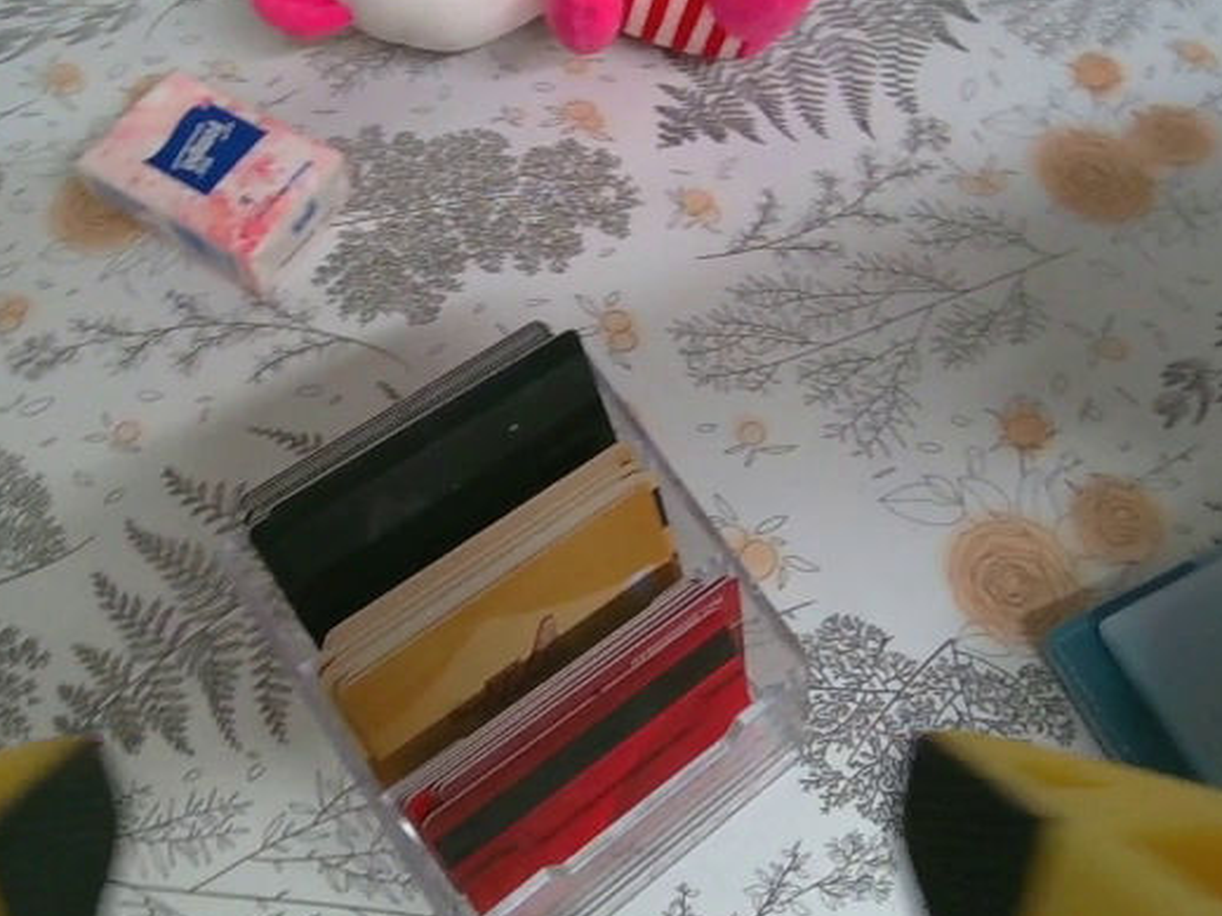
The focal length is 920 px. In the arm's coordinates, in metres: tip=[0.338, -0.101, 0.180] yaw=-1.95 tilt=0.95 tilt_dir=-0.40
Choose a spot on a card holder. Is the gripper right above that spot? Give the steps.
Card holder: at (530, 893)
Going straight down, the gripper lands at: (493, 861)
Offset right in the image ≈ 0.008 m
Offset up in the image ≈ -0.007 m
Image right, in the arm's axes = (cos(yaw), sin(yaw)) = (cos(-1.95), sin(-1.95)) = (-0.370, -0.929)
Image up, in the arm's axes = (-sin(yaw), cos(yaw)) = (0.929, -0.370)
Move = offset right × image right + offset up × image up = 0.008 × (-0.370, -0.929) + (-0.007) × (0.929, -0.370) = (-0.009, -0.005) m
New position = tip + move = (0.338, -0.101) + (-0.009, -0.005) = (0.329, -0.106) m
Distance to move = √((-0.009)² + (-0.005)²) = 0.010 m
Lined up (within 0.02 m)? 0.010 < 0.02, so yes
